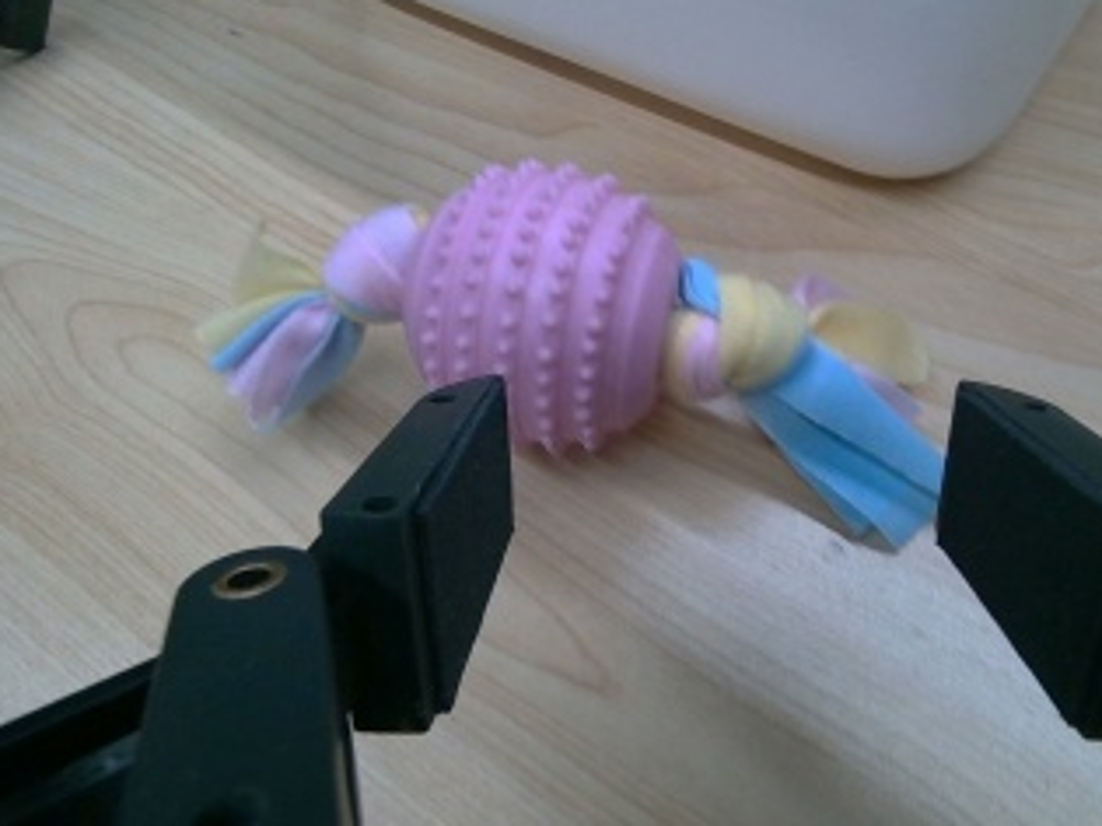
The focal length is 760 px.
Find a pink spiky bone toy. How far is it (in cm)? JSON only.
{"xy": [544, 292], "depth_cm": 12.8}
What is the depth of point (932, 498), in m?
0.155
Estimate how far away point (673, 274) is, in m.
0.141
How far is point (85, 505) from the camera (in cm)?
16.8
